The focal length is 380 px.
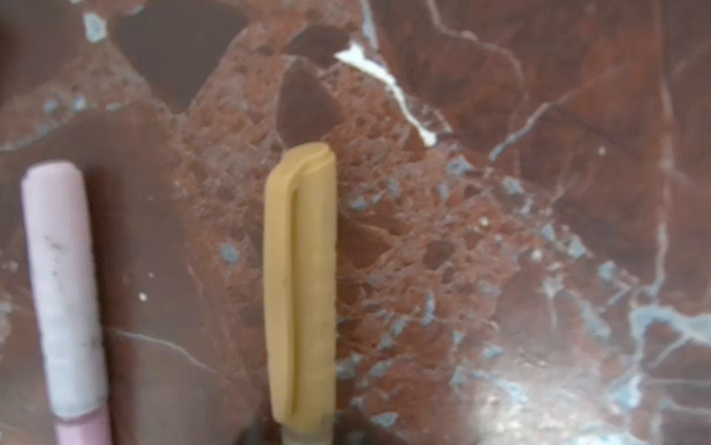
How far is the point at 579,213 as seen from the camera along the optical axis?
0.283 ft

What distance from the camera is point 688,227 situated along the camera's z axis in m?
0.086

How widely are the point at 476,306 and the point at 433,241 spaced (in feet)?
0.055

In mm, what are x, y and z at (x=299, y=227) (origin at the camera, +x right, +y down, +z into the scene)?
(-11, 1, 73)

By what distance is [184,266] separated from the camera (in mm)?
91

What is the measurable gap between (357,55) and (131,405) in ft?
0.337

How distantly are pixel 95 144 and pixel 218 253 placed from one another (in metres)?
0.040

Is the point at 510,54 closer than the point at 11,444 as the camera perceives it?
Yes

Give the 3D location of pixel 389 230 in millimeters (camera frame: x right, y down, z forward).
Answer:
(7, 2, 88)

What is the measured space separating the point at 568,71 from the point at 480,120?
0.70 inches

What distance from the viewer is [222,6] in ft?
0.271

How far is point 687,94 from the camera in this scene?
82 mm

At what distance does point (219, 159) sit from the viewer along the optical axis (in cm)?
8.7

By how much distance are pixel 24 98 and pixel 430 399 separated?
0.122 meters

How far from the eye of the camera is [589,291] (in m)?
0.088

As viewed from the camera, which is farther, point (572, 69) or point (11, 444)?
point (11, 444)

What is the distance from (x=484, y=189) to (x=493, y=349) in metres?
0.034

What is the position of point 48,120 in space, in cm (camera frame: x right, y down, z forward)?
(-7.7, -2.4, 8.8)

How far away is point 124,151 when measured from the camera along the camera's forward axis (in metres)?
0.088

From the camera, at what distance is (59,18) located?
84 mm
